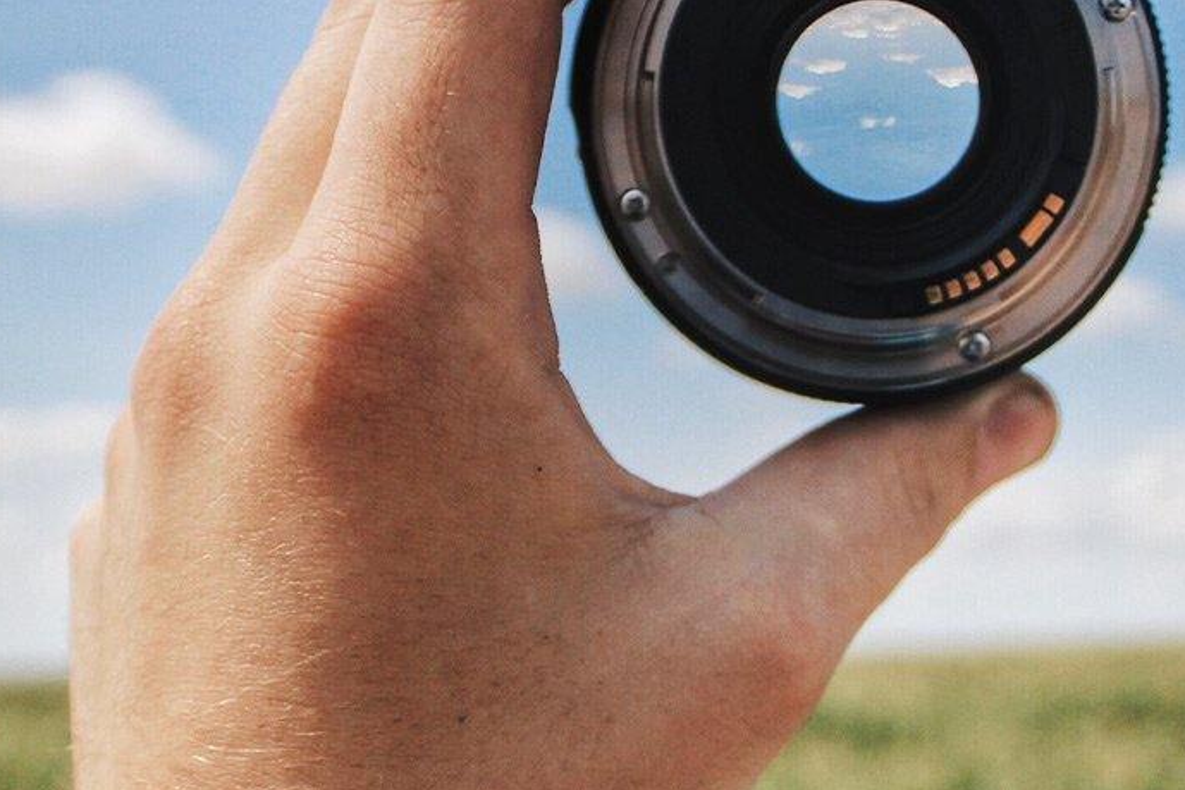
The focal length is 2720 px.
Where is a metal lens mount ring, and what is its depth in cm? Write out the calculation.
Location: (804, 231)
Edge pixels: (575, 86), (1165, 131)
Size in pixels = √((1165 − 575)² + (131 − 86)²) = 592 px
True size ≈ 7.2 cm
Depth = focal length × true size ÷ size in pixels = 2720 × 7.2 ÷ 592 = 33.1 cm
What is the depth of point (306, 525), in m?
0.305
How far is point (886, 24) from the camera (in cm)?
32.3
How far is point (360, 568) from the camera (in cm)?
30.3
